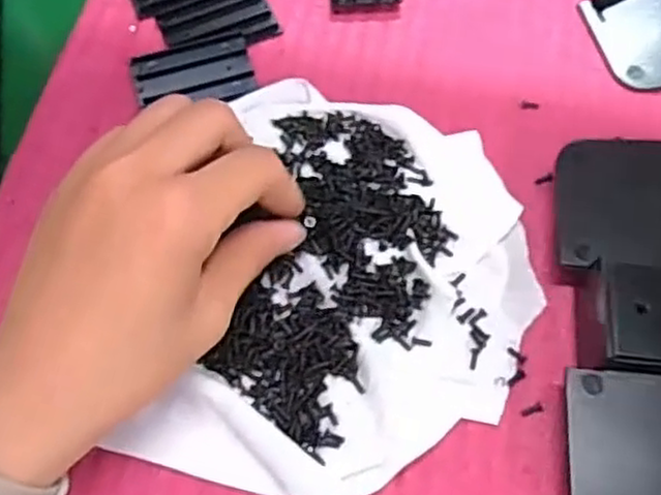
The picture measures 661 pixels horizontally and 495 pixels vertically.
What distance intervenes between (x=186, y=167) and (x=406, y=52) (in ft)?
0.51

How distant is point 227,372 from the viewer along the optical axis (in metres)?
0.29

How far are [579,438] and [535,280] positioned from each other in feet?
0.22

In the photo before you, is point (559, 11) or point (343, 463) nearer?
point (343, 463)

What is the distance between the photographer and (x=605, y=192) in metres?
0.31

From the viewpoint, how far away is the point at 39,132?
0.34 m

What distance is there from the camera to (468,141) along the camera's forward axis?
33.6 cm

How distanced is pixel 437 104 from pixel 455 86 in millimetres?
16

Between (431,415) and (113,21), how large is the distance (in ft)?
0.79

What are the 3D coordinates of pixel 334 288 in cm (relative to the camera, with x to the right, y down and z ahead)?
(0.2, 1.6, 30.6)

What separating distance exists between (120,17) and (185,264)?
18.5cm

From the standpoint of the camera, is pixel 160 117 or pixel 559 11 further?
pixel 559 11

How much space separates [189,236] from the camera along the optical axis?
0.23m

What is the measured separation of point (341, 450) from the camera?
11.08 inches

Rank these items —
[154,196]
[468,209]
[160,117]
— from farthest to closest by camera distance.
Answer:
[468,209], [160,117], [154,196]

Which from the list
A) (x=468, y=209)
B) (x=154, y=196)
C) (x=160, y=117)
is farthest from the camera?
(x=468, y=209)

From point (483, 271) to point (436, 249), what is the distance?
0.02 meters

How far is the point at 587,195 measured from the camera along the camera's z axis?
0.31 metres

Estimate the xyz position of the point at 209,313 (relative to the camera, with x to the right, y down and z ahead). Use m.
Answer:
(-0.042, 0.022, 0.264)

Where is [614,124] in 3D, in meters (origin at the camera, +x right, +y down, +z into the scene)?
(0.131, -0.057, 0.338)

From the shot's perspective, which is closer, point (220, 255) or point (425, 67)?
point (220, 255)

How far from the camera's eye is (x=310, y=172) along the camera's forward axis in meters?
0.33

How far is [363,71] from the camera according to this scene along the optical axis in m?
0.36
